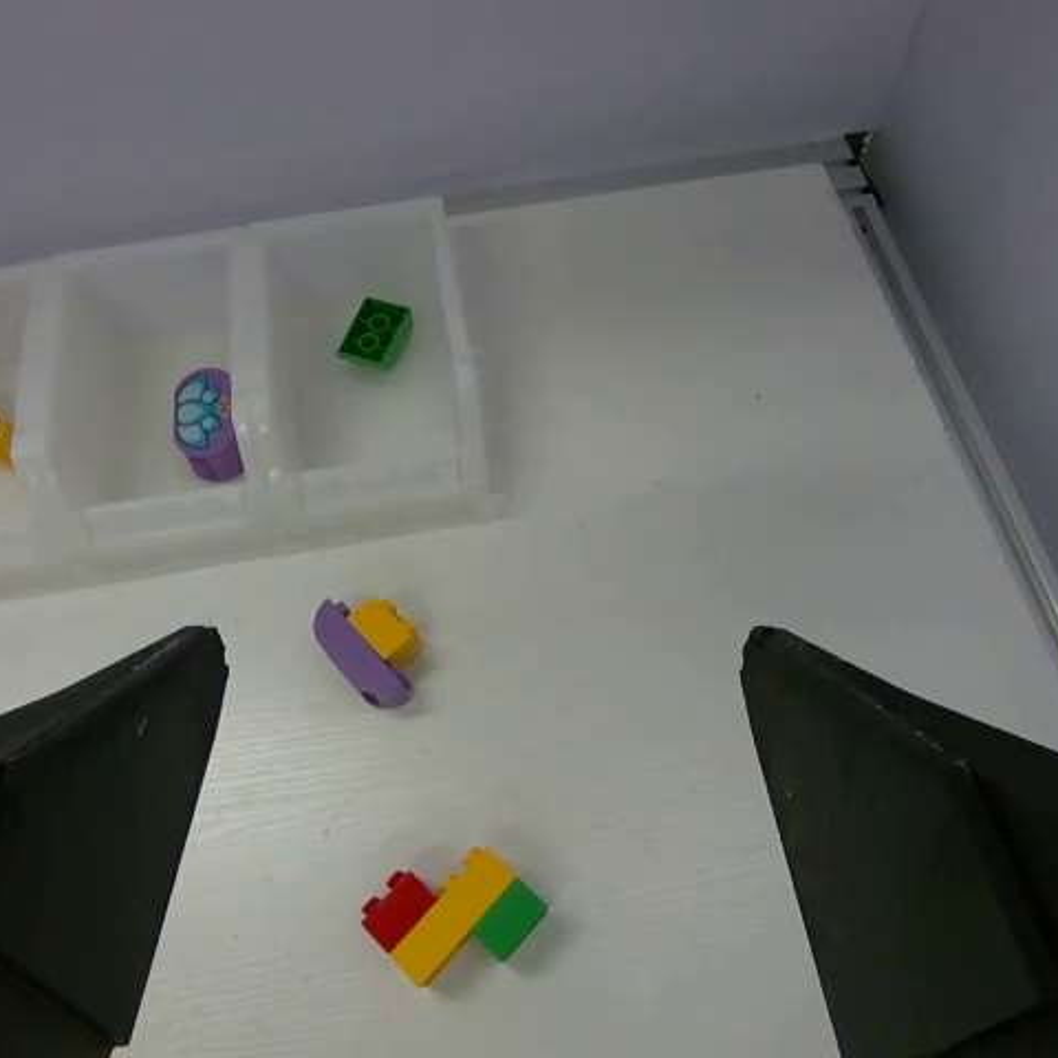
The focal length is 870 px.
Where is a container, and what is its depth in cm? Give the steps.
Pixel: (177, 530)
Edge pixels: (87, 253), (141, 571)
Span in the image = √((141 - 87)² + (571 - 253)²) = 323 px
Physical span ≈ 19.4 cm
Distance from the camera = focal length × physical span / span in the image = 870 × 19.4 / 323 = 52.3 cm
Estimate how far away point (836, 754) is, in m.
0.11
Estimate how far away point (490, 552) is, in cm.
49.9
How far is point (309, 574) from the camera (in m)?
0.50
